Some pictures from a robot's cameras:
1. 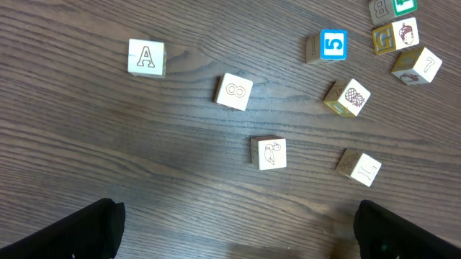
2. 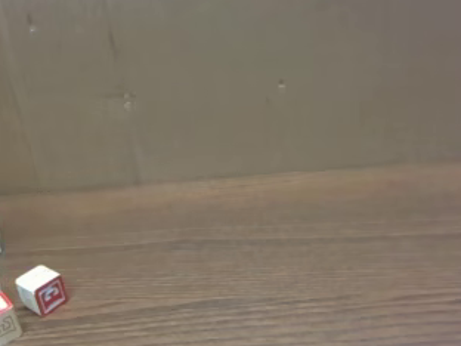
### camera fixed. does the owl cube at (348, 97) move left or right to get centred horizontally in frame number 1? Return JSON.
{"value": "left"}

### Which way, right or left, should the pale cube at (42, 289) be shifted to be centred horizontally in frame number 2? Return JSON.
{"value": "right"}

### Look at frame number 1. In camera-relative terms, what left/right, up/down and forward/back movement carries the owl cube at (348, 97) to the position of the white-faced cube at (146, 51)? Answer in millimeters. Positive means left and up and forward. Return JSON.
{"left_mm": 202, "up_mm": 35, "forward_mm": -42}

